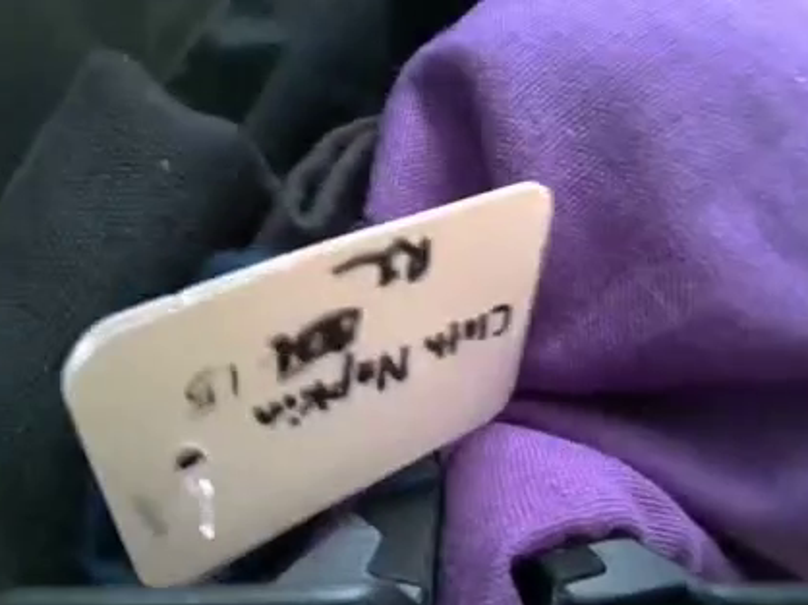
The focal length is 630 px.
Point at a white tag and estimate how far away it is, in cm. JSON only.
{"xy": [265, 387], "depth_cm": 6.5}
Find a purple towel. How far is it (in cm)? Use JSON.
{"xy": [756, 408], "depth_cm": 8.7}
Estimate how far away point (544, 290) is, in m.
0.085
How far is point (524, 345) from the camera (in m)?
0.086
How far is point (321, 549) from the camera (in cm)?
6.6
